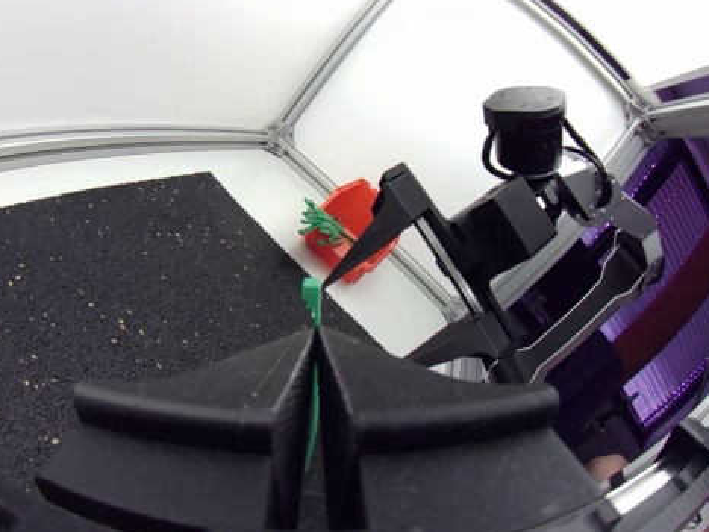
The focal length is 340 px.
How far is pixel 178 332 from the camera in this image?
313mm

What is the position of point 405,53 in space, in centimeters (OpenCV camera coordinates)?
(14.2, -52.6, 73.9)

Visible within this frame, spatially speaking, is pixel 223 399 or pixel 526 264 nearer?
pixel 223 399

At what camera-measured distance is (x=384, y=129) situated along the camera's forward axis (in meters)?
0.823

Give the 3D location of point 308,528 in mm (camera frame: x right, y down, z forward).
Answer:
(-34, 249, 253)

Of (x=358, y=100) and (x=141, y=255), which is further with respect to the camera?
(x=358, y=100)

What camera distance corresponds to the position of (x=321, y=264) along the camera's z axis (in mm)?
630

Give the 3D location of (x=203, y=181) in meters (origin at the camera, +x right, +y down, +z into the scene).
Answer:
(-0.254, -0.143, 0.530)

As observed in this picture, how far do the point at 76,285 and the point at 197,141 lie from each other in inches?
17.55

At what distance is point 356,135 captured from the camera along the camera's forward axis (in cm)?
84.7

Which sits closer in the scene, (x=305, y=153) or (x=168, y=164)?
(x=168, y=164)

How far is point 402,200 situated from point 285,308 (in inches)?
10.83

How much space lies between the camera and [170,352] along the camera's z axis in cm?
29.2

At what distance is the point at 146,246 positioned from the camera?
1.160 feet

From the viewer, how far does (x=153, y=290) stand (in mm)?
324

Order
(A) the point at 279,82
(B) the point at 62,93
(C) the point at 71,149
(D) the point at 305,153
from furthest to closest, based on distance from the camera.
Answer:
1. (D) the point at 305,153
2. (A) the point at 279,82
3. (C) the point at 71,149
4. (B) the point at 62,93

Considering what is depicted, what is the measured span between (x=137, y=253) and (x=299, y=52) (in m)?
0.607

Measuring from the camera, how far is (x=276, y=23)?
54.0cm

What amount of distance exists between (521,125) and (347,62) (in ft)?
2.442

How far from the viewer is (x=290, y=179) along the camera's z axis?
82.1cm

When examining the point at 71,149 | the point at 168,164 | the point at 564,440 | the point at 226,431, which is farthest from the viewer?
the point at 564,440

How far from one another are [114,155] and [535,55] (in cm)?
92.7

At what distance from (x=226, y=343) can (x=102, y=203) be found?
236 mm
